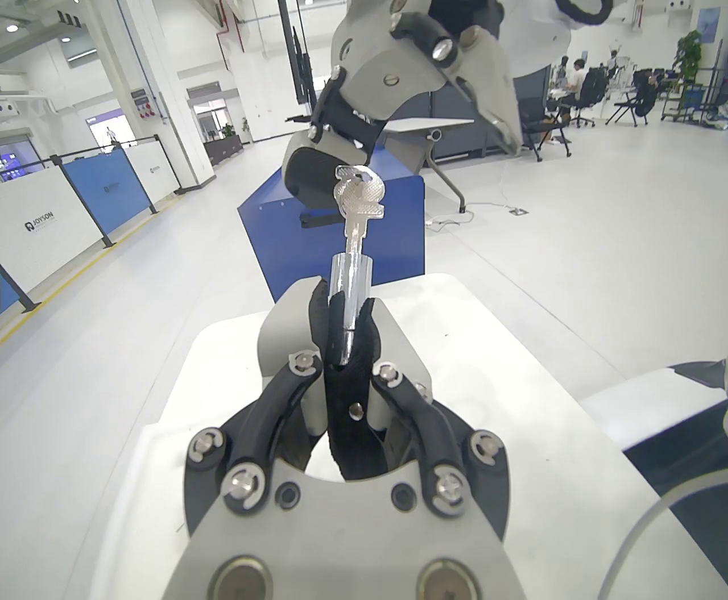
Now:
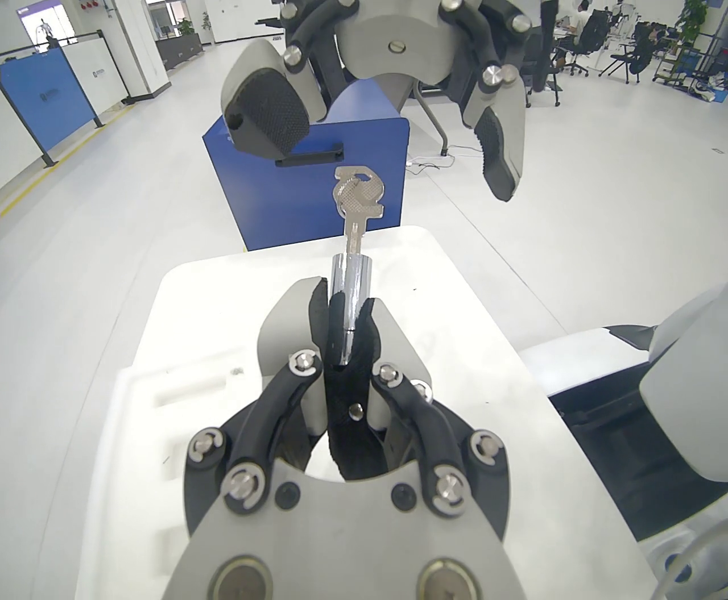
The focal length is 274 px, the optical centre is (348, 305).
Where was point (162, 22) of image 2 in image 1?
[208, 127]
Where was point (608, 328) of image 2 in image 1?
[673, 368]
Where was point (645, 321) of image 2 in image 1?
[709, 356]
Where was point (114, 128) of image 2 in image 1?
[166, 214]
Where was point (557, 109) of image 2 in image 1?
[569, 159]
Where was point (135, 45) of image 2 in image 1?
[186, 146]
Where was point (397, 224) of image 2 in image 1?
[421, 272]
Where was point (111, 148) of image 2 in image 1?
[163, 230]
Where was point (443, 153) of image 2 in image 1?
[462, 210]
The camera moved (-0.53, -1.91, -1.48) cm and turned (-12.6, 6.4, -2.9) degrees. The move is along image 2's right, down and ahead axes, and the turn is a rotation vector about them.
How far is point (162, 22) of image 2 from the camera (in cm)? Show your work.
Same point in image 1: (208, 127)
Lens distortion: too large to triangulate
Depth by eye: about 479.8 cm
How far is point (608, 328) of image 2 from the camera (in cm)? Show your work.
Same point in image 1: (673, 368)
Lens distortion: too large to triangulate
Depth by eye: about 73.8 cm
